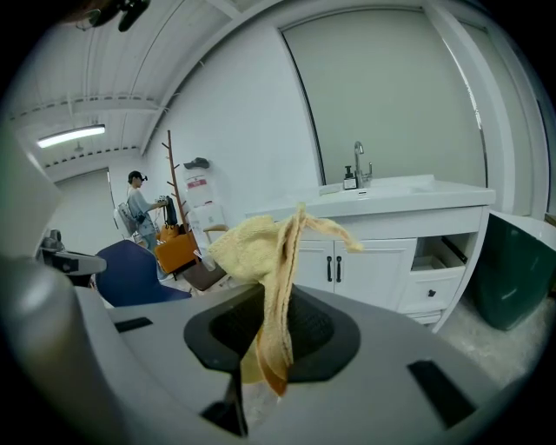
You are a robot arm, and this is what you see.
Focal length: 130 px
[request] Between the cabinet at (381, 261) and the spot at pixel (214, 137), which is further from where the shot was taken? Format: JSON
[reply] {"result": "spot at pixel (214, 137)"}
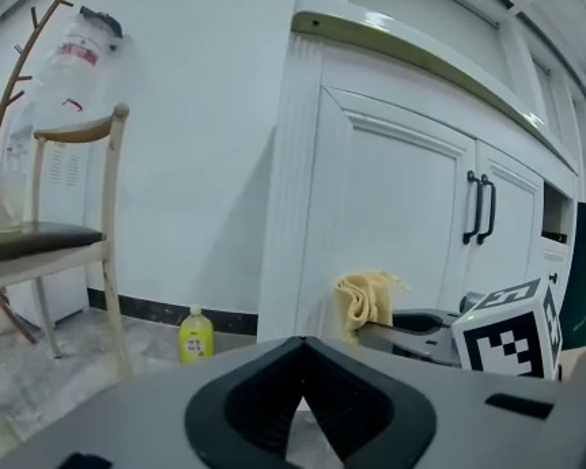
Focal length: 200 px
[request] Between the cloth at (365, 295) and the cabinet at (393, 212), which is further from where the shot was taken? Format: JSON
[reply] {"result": "cabinet"}
